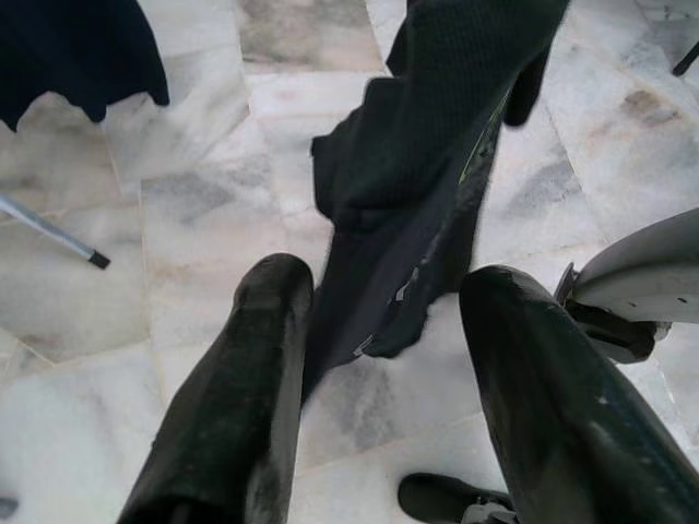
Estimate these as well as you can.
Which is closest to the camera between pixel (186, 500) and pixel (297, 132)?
Pixel (186, 500)

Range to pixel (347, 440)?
27.4 in

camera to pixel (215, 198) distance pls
34.1 in

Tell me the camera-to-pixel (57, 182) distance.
34.8 in

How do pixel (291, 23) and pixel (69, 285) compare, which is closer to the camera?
Pixel (69, 285)

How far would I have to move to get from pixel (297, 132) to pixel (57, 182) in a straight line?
19.3 in

